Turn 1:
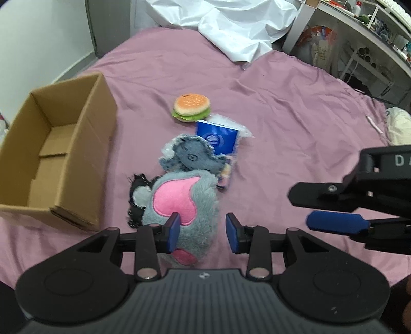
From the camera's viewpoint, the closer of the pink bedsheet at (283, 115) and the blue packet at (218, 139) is the blue packet.
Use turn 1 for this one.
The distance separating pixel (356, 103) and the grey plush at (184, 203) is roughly 565 millimeters.
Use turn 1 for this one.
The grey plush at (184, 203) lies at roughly 142 millimeters from the camera.
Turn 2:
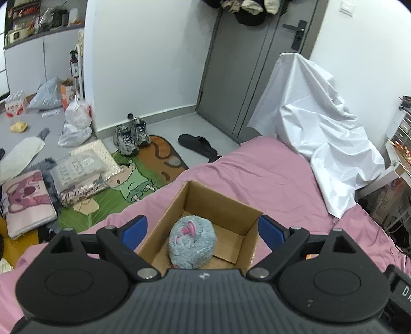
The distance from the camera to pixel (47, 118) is 1214 millimeters.
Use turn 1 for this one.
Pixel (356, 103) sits 393 millimeters from the camera.
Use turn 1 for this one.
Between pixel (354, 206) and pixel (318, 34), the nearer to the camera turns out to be pixel (354, 206).
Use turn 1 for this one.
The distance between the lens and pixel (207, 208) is 141 millimeters.
